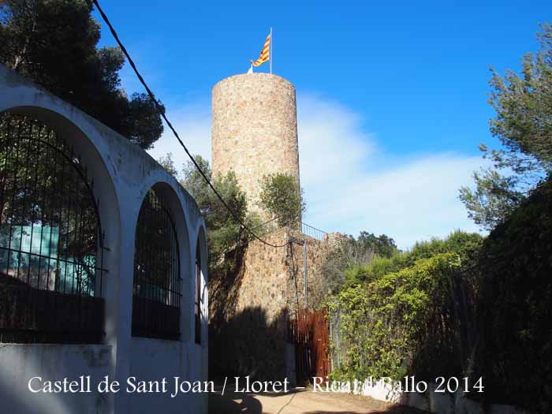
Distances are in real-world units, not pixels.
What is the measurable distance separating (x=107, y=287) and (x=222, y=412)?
17.0 ft

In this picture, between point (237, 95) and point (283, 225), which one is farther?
point (237, 95)

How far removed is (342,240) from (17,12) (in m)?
12.0

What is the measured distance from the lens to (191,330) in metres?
7.58

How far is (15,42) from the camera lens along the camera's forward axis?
1027cm

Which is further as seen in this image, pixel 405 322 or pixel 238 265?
pixel 238 265

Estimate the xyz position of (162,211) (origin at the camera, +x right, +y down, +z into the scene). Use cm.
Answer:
(-160, 7, 709)

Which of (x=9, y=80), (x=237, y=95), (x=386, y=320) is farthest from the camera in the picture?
(x=237, y=95)

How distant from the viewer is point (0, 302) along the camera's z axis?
4.27m

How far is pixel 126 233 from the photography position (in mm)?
5348

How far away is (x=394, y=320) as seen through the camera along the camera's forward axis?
10477 mm

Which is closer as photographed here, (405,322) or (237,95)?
(405,322)

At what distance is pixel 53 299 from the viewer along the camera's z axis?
448 cm

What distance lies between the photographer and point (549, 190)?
5051mm

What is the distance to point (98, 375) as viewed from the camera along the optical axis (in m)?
4.68

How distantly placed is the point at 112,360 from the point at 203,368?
3.84m

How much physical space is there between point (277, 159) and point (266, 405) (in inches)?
539

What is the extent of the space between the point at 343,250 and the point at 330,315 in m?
5.04

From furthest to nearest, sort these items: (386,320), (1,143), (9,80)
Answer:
1. (386,320)
2. (1,143)
3. (9,80)

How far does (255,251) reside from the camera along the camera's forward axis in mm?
16594

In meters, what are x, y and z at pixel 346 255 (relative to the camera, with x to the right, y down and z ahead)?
(2.39, 1.66, 16.98)

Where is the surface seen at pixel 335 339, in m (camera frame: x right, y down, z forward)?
(1.44, 3.21, 12.14)

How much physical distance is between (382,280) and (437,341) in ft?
7.51
